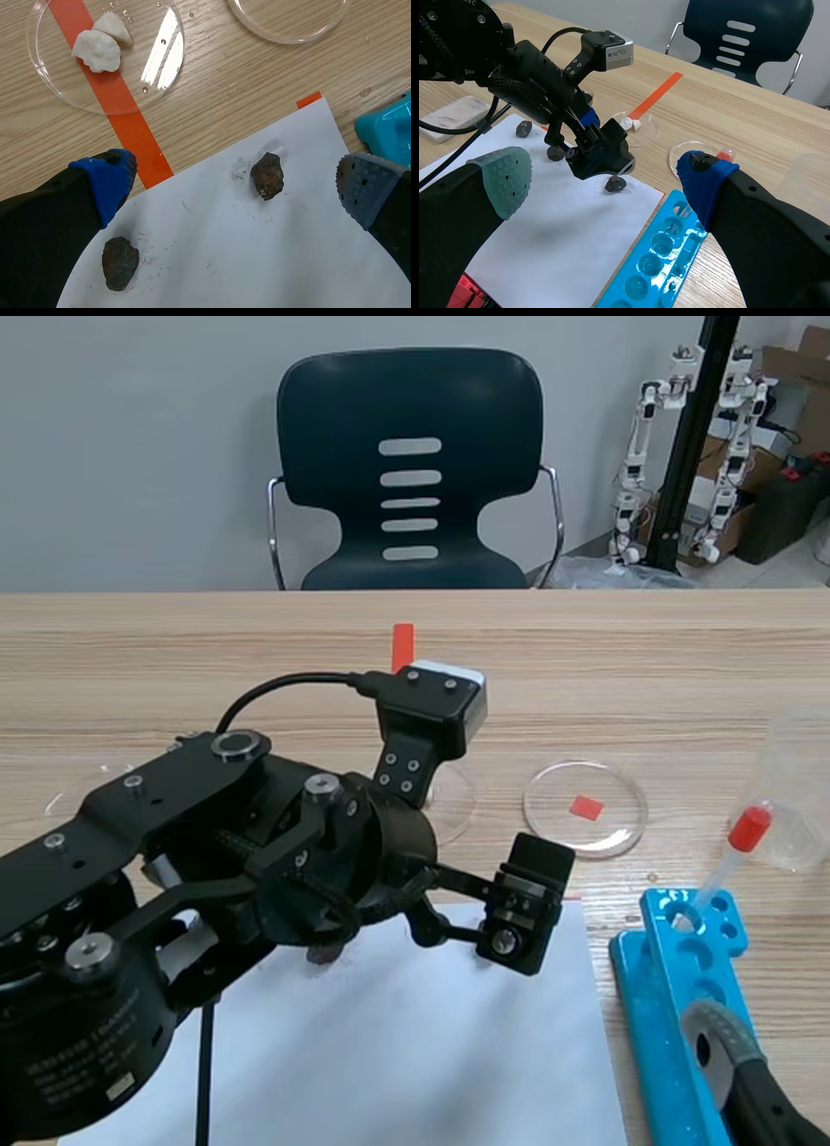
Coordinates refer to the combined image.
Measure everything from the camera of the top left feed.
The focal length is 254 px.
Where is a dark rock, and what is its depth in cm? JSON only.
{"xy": [266, 174], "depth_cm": 15.2}
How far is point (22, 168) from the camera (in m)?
0.152
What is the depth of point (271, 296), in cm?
16.9
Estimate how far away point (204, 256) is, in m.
0.164
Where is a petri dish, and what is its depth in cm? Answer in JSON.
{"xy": [64, 83], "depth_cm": 15.6}
